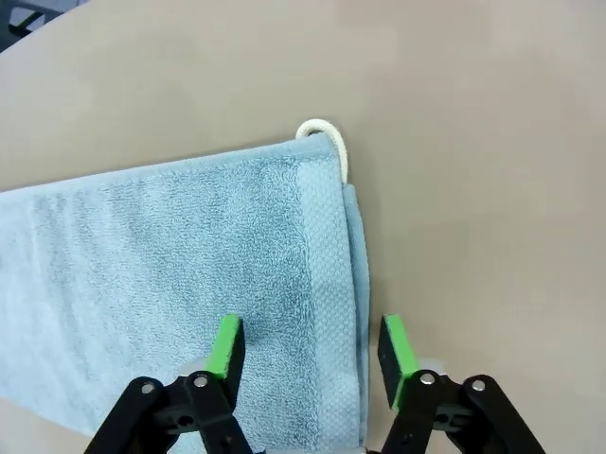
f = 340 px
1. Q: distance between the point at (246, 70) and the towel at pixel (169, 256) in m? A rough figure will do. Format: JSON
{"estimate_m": 0.10}
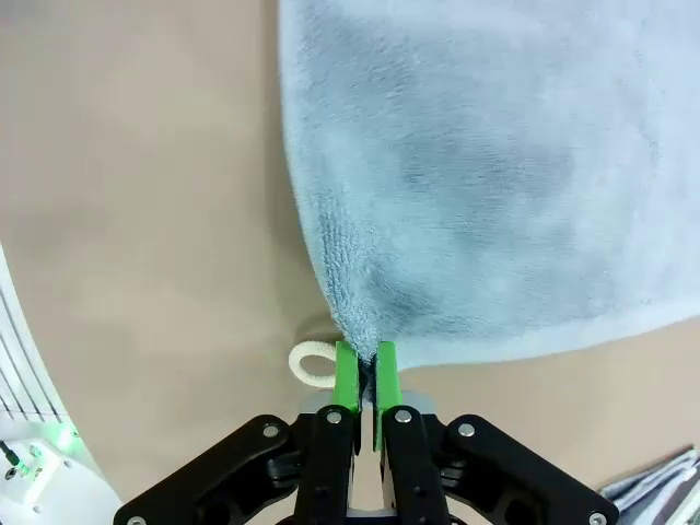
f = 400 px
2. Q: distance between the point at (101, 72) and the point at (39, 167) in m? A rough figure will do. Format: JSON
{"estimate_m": 0.05}
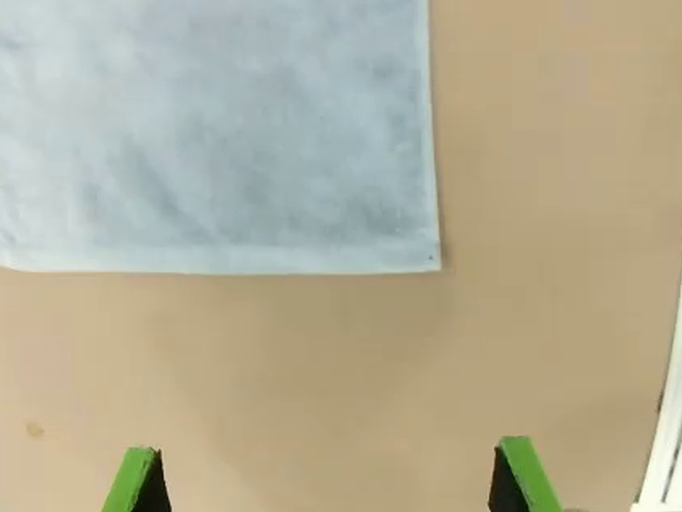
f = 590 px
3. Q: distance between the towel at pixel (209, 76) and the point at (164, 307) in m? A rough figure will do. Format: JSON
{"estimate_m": 0.16}
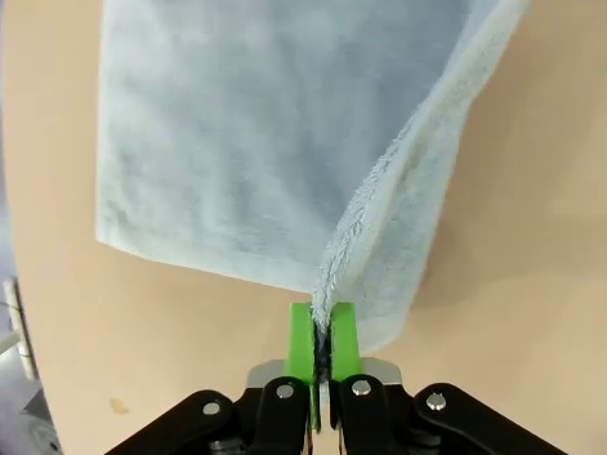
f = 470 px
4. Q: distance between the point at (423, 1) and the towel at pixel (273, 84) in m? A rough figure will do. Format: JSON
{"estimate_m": 0.09}
